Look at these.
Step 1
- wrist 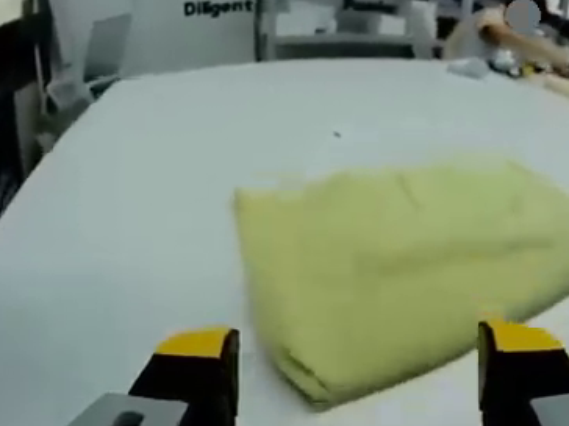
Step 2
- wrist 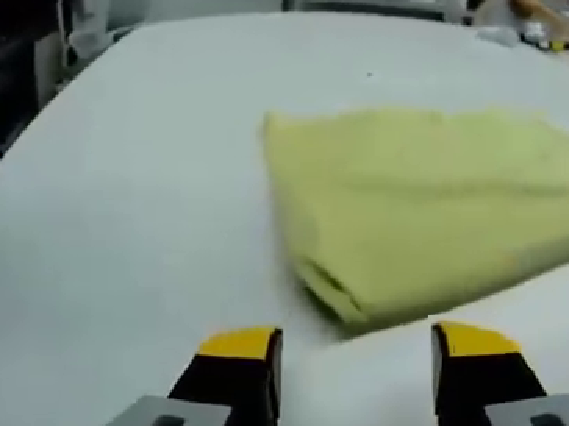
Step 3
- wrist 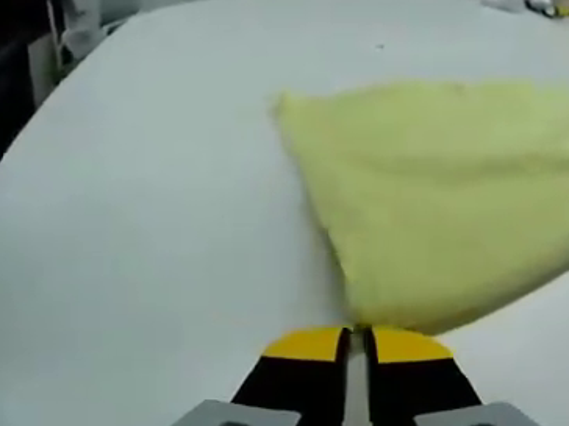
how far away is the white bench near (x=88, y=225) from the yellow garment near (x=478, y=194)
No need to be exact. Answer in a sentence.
The segment joining the yellow garment near (x=478, y=194) and the white bench near (x=88, y=225) has a length of 251 mm.
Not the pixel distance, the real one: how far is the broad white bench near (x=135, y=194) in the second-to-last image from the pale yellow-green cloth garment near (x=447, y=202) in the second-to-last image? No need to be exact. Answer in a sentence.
The pale yellow-green cloth garment near (x=447, y=202) in the second-to-last image lies at a distance from the broad white bench near (x=135, y=194) in the second-to-last image of about 230 mm.
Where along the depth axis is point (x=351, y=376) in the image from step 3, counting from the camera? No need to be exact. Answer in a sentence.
Relative to the camera, point (x=351, y=376) in the image from step 3 sits at a depth of 122 mm.
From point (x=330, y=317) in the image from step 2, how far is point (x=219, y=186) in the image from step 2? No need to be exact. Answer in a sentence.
The estimated distance from point (x=219, y=186) in the image from step 2 to point (x=330, y=317) in the image from step 2 is 130 mm.
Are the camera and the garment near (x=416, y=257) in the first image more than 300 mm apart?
nope
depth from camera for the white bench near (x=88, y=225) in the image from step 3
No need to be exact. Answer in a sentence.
The photo places the white bench near (x=88, y=225) in the image from step 3 at a depth of 199 mm.
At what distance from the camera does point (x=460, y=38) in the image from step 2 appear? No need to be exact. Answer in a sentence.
The distance from the camera to point (x=460, y=38) in the image from step 2 is 704 mm.
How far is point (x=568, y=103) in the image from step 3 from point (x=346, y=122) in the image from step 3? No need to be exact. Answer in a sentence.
The actual distance between point (x=568, y=103) in the image from step 3 and point (x=346, y=122) in the image from step 3 is close to 257 mm.
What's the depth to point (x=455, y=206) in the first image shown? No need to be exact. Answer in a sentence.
Relative to the camera, point (x=455, y=206) in the first image shown sits at a depth of 294 mm.
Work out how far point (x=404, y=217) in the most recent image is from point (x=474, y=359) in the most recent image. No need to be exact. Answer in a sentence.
The 3D distance between point (x=404, y=217) in the most recent image and point (x=474, y=359) in the most recent image comes to 81 mm.
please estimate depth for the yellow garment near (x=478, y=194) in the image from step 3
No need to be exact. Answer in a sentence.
Seen from the camera, the yellow garment near (x=478, y=194) in the image from step 3 lies at a depth of 169 mm.
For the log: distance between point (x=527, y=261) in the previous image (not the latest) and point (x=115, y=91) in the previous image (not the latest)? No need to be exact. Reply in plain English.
Straight-line distance, point (x=527, y=261) in the previous image (not the latest) to point (x=115, y=91) in the previous image (not the latest): 499 mm.
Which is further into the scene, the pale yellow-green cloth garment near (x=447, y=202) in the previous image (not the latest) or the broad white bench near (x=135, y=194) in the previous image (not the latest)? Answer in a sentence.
Of the pale yellow-green cloth garment near (x=447, y=202) in the previous image (not the latest) and the broad white bench near (x=135, y=194) in the previous image (not the latest), the one sitting further away is the broad white bench.
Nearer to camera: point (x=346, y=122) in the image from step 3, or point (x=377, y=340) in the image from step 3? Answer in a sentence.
Comparing point (x=346, y=122) in the image from step 3 with point (x=377, y=340) in the image from step 3, the nearer to the camera is point (x=377, y=340) in the image from step 3.
